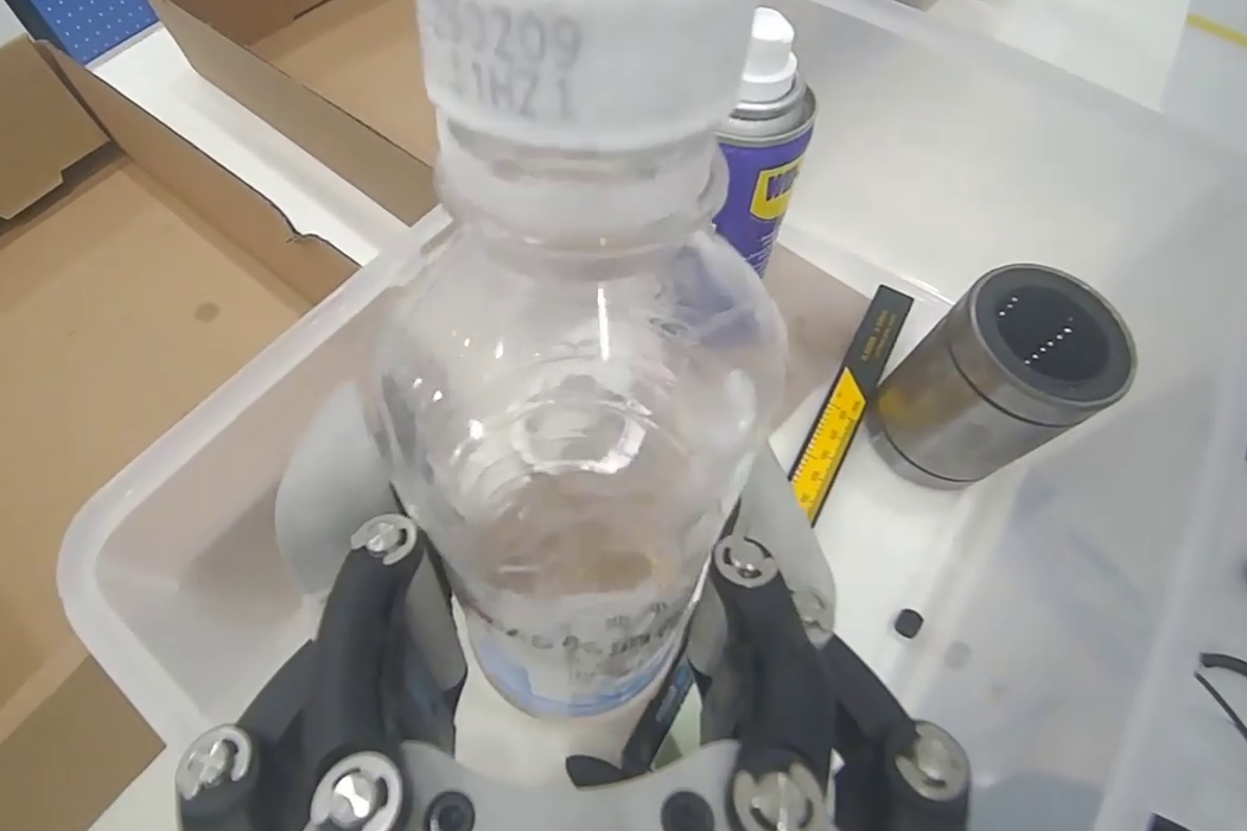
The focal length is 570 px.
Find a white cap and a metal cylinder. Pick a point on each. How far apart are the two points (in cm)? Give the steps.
White cap: pixel (771, 59), depth ≈ 15.7 cm
Metal cylinder: pixel (1045, 334), depth ≈ 17.8 cm
Offset across the image ≈ 12.2 cm
Depth offset = 17.8 − 15.7 = 2.1 cm
Distance = √(offset across the image² + depth offset²) = √(12.2² + 2.1²) = 12.4 cm
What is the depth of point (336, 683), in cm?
7.4
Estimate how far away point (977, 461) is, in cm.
18.7
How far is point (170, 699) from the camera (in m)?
0.10
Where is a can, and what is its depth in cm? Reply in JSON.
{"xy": [765, 138], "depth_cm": 16.6}
